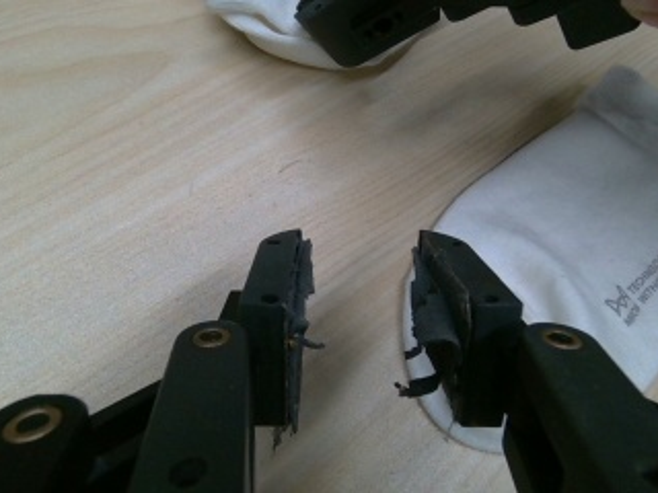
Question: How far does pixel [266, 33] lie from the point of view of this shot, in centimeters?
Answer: Roughly 14.7 cm.

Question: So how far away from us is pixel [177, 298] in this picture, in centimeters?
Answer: Roughly 11.7 cm.

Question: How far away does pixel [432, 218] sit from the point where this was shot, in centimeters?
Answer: Roughly 14.7 cm.

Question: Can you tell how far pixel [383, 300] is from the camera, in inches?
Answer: Roughly 5.1 in.

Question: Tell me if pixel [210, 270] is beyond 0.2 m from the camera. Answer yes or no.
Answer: No.

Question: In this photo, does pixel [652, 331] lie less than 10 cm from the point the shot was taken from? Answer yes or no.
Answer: No.

